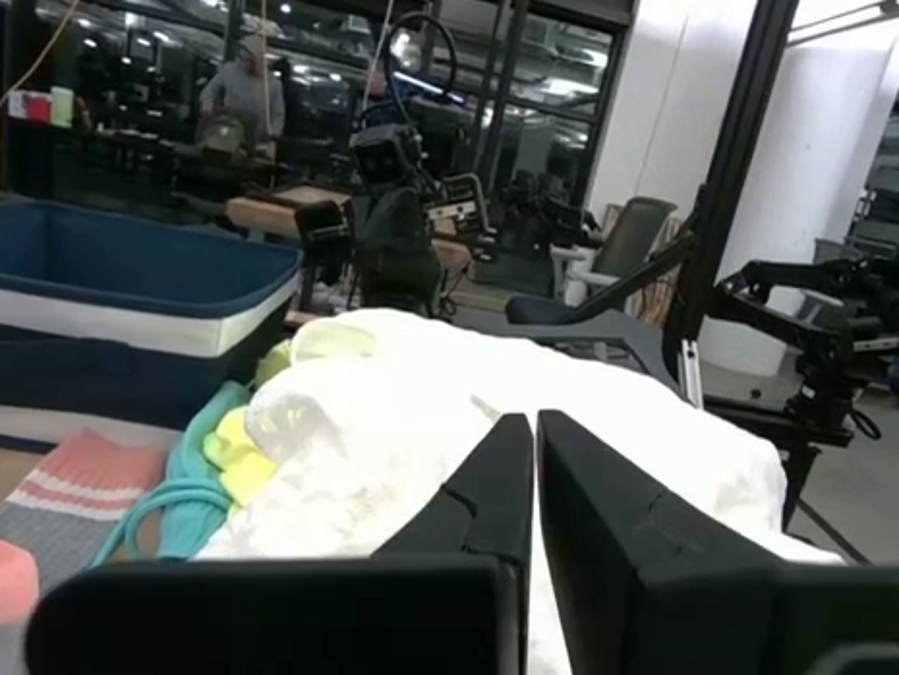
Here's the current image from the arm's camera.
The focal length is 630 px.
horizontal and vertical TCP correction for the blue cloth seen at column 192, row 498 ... 17.0 centimeters left; 14.5 centimeters down
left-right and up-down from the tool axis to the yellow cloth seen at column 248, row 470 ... 14.0 centimeters left; 13.3 centimeters down
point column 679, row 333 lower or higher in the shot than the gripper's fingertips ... higher
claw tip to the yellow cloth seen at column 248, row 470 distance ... 28.0 centimeters
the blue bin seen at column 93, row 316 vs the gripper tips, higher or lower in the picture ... higher
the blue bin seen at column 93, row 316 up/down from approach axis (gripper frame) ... 6.3 centimeters down
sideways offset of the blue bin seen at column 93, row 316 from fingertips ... 24.7 centimeters left
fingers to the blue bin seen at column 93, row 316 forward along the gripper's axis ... 26.0 centimeters
